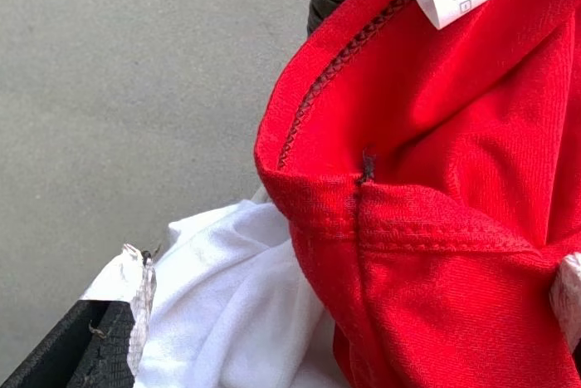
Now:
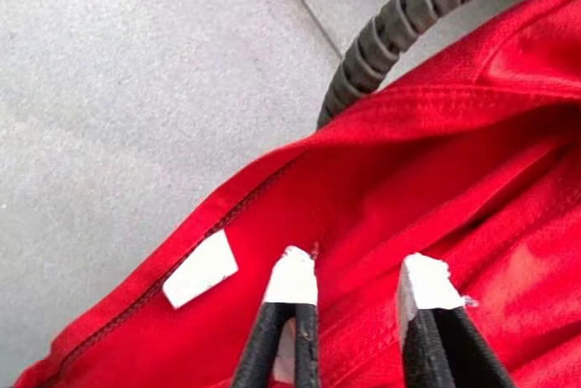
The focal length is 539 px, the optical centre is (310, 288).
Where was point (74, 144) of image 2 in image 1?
[98, 128]
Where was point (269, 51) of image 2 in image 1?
[280, 13]
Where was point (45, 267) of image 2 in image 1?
[81, 252]
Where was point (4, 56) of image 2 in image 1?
[25, 49]
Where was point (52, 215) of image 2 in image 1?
[84, 201]
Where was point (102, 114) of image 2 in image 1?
[122, 96]
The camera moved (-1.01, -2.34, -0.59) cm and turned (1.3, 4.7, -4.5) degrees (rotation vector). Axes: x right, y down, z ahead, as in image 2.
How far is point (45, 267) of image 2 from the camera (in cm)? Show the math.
In image 1: (81, 252)
Lens distortion: small
Corrected for the turn = (81, 252) rotated by (-1.3, -4.7, 4.5) degrees = (31, 243)
Parallax in y = 243 - 267 = -24 px
Pixels from centre = 243 - 288 = -45 px
Depth = (focal length × move down - pixels from centre × move ahead) / parallax = (539 × (-2.34) - (-45) × (-0.59)) / (-24) = (-1261.26 - 26.55) / (-24) = -1287.81 / (-24) = 53.7 cm
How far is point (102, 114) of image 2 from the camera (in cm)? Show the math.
In image 1: (122, 96)
Lens distortion: small
Corrected for the turn = (122, 96) rotated by (-1.3, -4.7, 4.5) degrees = (88, 88)
Parallax in y = 88 - 114 = -26 px
Pixels from centre = 88 - 288 = -200 px
Depth = (focal length × move down - pixels from centre × move ahead) / parallax = (539 × (-2.34) - (-200) × (-0.59)) / (-26) = (-1261.26 - 118) / (-26) = -1379.26 / (-26) = 53.0 cm
